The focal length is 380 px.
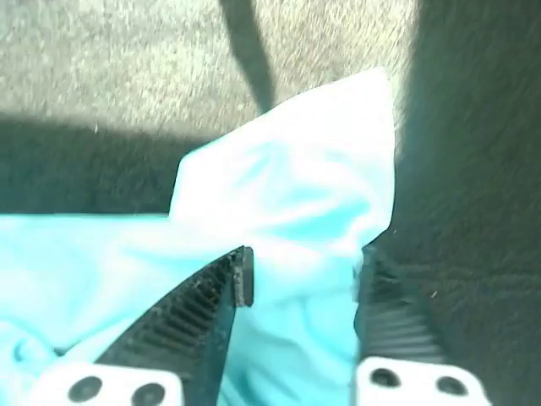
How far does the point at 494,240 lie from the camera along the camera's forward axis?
19.6cm

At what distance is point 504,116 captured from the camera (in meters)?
0.187

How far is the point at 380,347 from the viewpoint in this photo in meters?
0.087

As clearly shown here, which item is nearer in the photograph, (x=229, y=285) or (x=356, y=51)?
(x=229, y=285)

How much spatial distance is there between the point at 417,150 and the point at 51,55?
0.572 ft

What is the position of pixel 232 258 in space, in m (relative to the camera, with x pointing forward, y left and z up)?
(0.129, 0.011, -0.021)

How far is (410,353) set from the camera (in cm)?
8.5

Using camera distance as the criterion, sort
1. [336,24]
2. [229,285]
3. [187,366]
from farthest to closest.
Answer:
[336,24] → [229,285] → [187,366]

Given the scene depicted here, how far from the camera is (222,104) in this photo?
0.178 meters

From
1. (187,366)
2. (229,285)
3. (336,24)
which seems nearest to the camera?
(187,366)

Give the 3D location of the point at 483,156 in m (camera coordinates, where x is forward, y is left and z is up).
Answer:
(0.189, -0.107, 0.020)

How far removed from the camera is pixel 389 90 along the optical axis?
0.182 metres

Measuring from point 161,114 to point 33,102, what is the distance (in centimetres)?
5.8

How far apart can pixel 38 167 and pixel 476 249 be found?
21.8cm

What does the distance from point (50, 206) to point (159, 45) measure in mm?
91

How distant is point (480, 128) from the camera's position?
187 millimetres

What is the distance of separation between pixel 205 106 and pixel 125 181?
0.171 ft

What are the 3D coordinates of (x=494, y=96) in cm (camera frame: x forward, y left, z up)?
(18.5, -11.0, 4.8)

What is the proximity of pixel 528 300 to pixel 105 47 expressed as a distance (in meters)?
0.244

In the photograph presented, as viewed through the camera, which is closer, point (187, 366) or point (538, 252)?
point (187, 366)

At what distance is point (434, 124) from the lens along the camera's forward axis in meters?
0.186

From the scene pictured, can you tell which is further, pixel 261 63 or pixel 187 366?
pixel 261 63

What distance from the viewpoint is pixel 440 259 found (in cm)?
19.7
